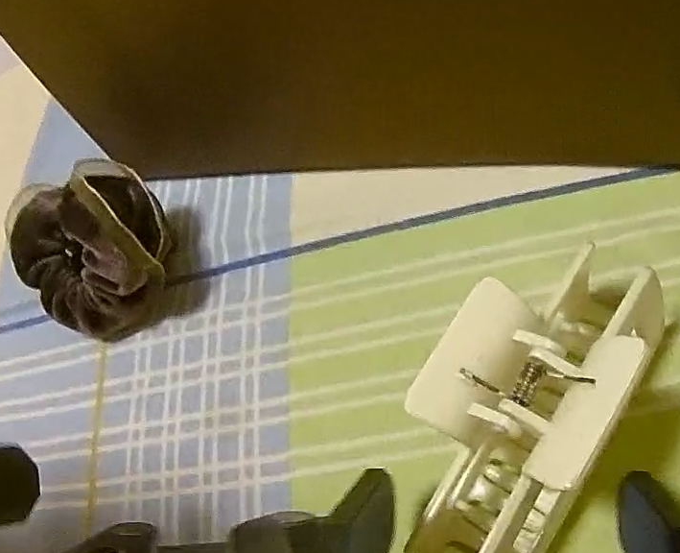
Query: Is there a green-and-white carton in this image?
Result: no
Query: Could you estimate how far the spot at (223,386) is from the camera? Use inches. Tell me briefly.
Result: From the lens, the spot at (223,386) is about 8.6 in away.
